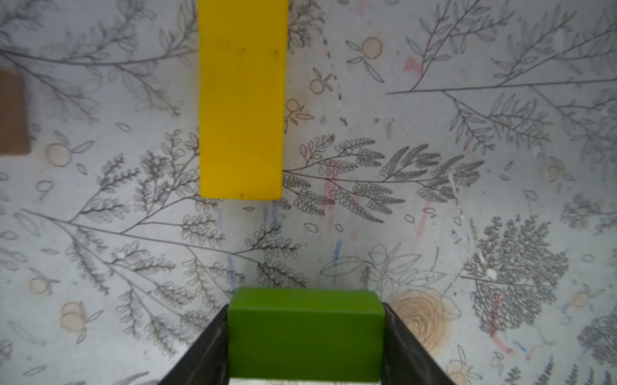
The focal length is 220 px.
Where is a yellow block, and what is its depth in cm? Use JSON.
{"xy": [241, 100], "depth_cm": 7.6}
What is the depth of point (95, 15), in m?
0.081
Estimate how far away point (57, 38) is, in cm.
8.1
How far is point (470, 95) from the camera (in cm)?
9.8
